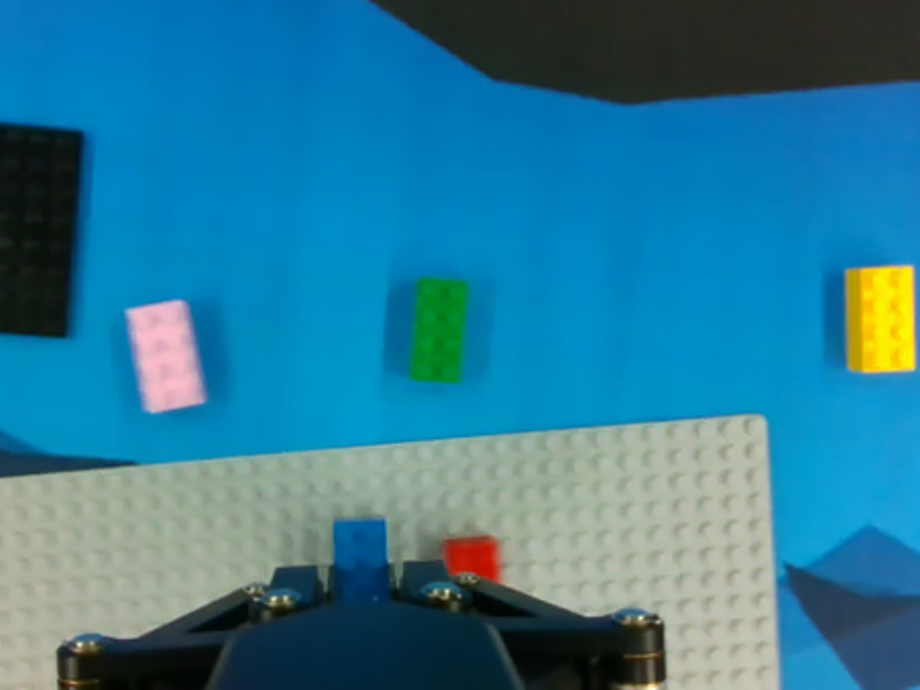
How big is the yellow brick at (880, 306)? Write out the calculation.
Actual size ≈ 3.1 cm
Opposite edges: (880, 267), (880, 371)
Apparent size = 371 - 267 = 104 px
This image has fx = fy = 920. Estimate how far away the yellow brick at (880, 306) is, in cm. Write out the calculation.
Depth = focal length * actual size / apparent size = 920 * 3.1 / 104 = 27.4 cm
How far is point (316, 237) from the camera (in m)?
0.284
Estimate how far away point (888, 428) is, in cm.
29.2
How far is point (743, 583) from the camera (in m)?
0.290
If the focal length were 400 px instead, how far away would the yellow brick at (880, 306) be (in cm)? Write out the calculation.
Depth = focal length * actual size / apparent size = 400 * 3.1 / 104 = 11.9 cm
